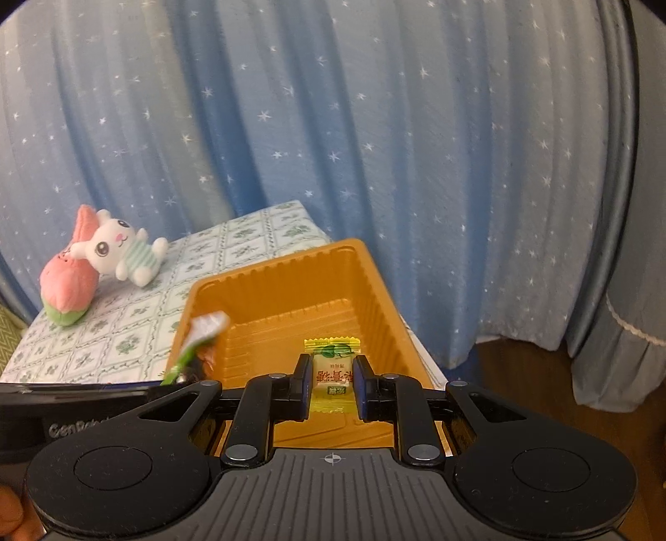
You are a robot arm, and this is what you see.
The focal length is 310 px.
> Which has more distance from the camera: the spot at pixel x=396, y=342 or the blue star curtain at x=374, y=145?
The blue star curtain at x=374, y=145 is farther.
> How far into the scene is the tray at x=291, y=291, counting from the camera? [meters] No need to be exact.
The camera is 0.37 meters from the tray at x=291, y=291.
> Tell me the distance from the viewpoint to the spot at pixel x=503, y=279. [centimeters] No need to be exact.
The depth is 99 centimeters.
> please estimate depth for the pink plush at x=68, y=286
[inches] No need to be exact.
The depth is 16 inches.
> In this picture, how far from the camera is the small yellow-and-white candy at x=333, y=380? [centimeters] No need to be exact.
Close to 13 centimeters.
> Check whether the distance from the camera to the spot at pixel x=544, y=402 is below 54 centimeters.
no
